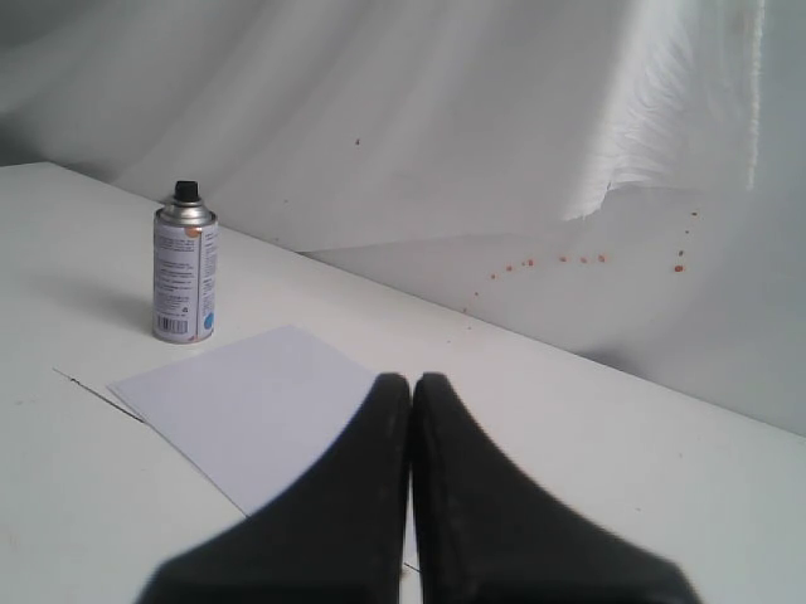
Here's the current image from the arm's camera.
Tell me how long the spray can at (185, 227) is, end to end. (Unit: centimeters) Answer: 16.3cm.
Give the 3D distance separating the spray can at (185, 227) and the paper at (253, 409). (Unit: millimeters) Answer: 180mm.
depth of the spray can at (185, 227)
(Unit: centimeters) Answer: 57.8cm.
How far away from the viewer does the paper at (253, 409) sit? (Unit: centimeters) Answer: 55.0cm.
